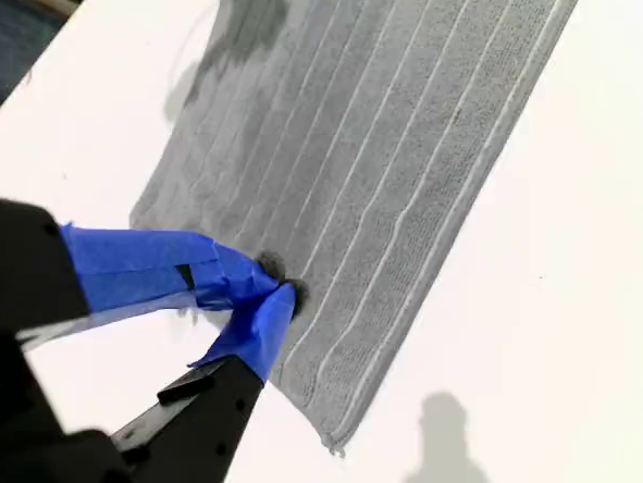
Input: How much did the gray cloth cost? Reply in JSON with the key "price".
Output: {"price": "can't tell from the photo"}
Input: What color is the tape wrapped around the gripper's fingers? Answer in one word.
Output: Blue
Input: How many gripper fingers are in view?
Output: Two fingers
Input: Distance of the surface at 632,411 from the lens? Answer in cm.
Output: 18.4
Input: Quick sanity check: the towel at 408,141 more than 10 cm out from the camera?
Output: Yes.
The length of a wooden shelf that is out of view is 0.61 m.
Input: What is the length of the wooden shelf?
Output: The wooden shelf is 0.61 m long.
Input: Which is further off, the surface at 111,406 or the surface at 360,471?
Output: surface at 111,406
